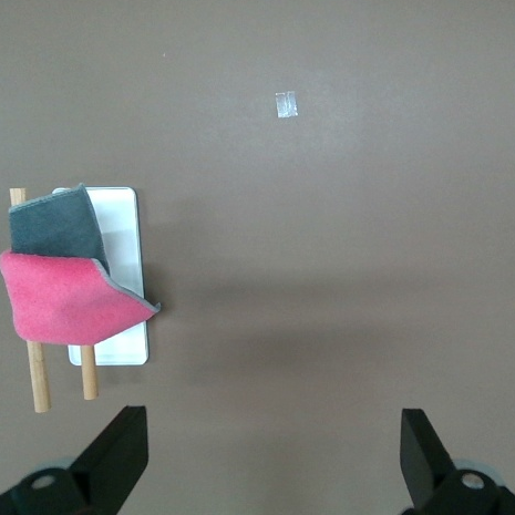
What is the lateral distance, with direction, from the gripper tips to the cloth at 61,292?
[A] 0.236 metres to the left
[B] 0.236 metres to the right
A
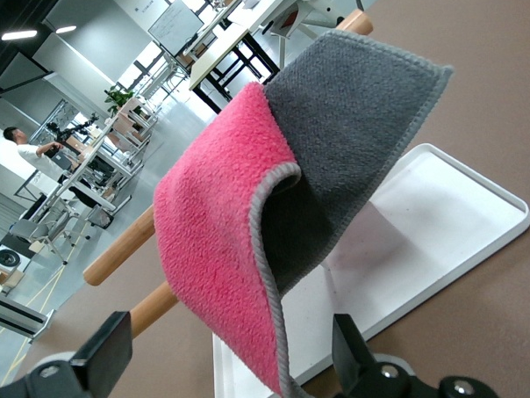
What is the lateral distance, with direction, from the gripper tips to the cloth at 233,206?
0.002 metres to the right
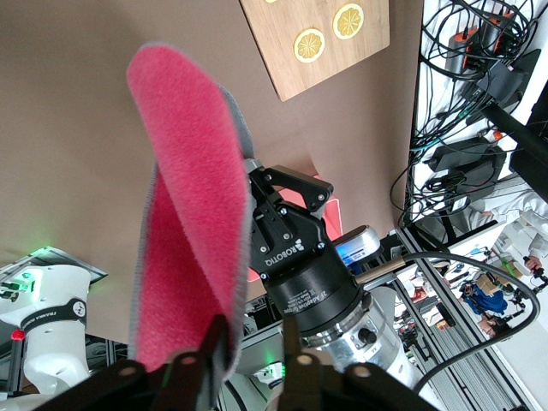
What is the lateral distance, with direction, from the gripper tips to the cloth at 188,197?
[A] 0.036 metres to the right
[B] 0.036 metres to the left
B
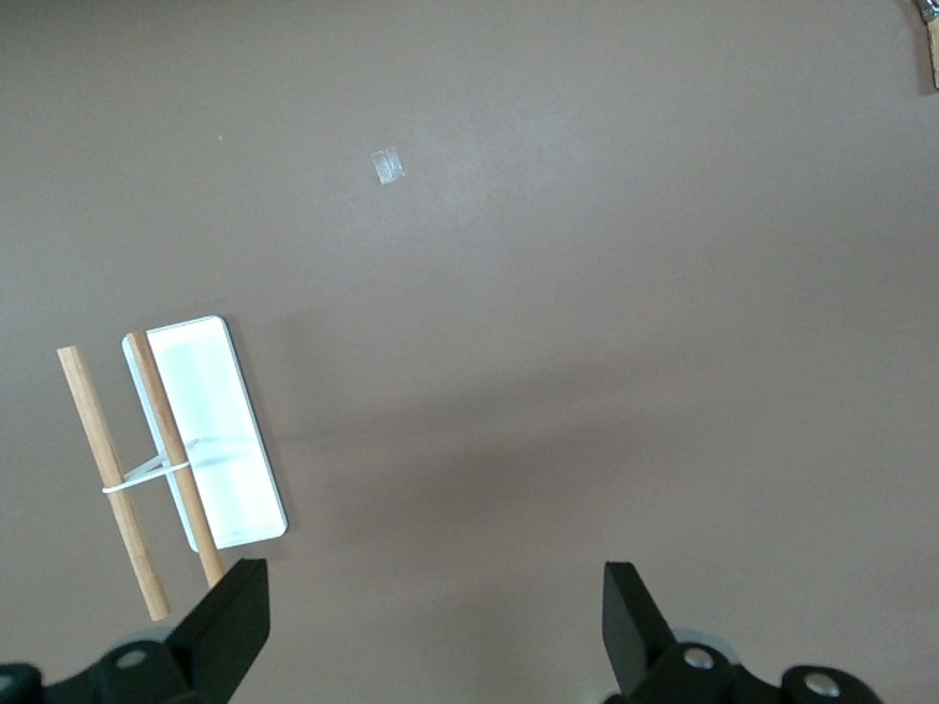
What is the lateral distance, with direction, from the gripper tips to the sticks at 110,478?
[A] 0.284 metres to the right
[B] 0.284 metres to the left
B
